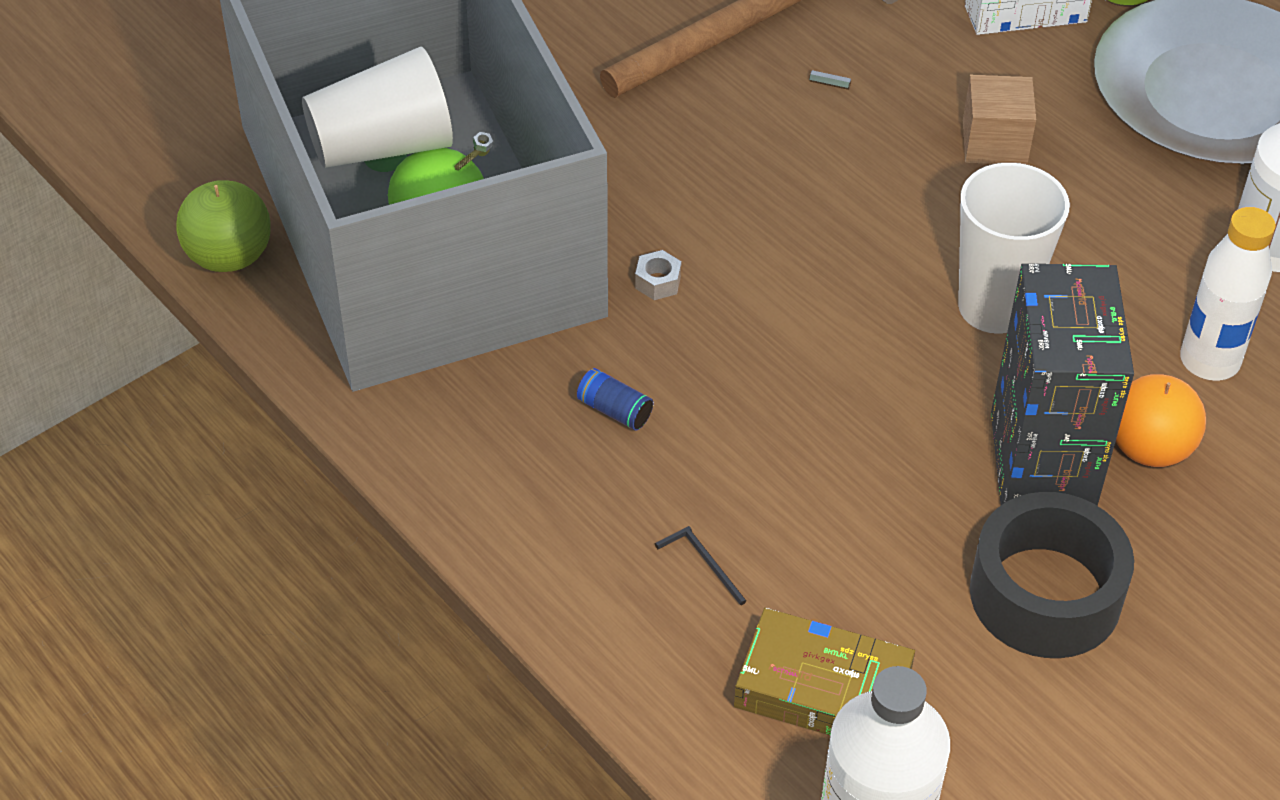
Query: What's the depth to the plate seen at (1195,75)?
A. 1.15 m
B. 1.83 m
Result: B.
Query: What is the depth value of the spot at (681,654)?
A. 1.47 m
B. 3.09 m
Result: A.
Query: I want to know how far the hex key seen at (706,557) is from the camera.
A. 0.85 m
B. 2.70 m
C. 1.52 m
D. 4.80 m
Result: C.
Query: Which one's nearer, the box seen at (1061,381) or the spot at (616,7)?
A. the spot at (616,7)
B. the box seen at (1061,381)
Result: B.
Query: The spot at (449,295) — depth?
A. 0.88 m
B. 1.58 m
Result: B.
